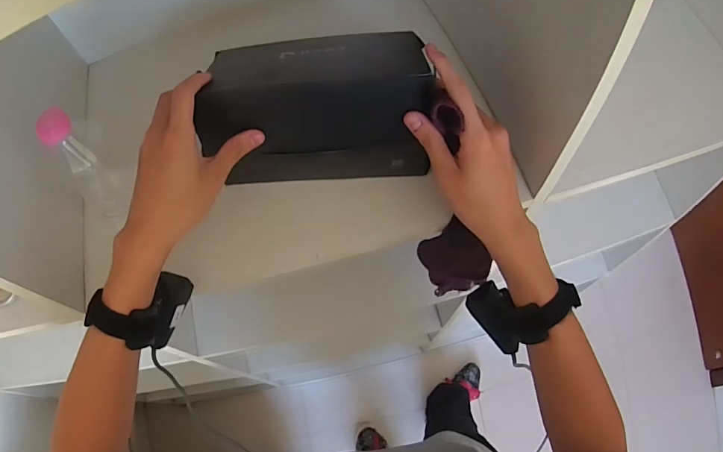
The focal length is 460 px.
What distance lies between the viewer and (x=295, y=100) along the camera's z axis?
1.220 ft

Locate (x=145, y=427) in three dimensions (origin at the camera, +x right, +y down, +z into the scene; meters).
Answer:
(-0.699, 0.691, 1.320)

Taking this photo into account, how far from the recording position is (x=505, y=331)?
413 millimetres

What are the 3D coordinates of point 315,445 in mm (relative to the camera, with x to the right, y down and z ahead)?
(-120, 712, 1382)

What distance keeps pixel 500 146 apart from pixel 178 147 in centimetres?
25.3

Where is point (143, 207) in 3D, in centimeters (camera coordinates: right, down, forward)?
(-16.4, -1.5, 32.1)

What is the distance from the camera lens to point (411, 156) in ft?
1.371

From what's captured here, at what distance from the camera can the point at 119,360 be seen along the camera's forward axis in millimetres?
317

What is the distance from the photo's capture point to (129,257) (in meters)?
0.317

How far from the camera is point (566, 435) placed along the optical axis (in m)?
0.358

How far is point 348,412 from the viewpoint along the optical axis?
1.442 m

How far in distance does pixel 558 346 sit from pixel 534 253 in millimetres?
81

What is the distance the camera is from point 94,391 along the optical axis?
12.00 inches

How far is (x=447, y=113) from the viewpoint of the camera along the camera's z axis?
0.349 m
